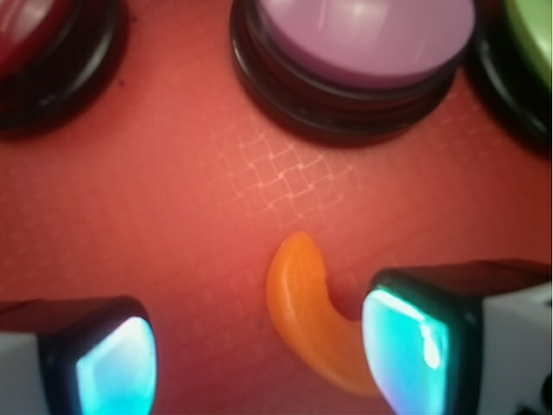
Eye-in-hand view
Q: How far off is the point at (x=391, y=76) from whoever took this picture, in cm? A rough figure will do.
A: It's 8cm away.
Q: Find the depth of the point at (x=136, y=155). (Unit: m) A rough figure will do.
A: Around 0.11m.
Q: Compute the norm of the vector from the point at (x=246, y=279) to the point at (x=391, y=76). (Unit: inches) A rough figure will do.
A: My estimate is 3in.
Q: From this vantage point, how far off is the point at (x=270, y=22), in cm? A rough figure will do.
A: I'd say 8cm.
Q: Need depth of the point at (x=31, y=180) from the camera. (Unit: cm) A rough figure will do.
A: Depth: 10cm.
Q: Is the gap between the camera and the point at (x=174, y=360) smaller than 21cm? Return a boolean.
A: True
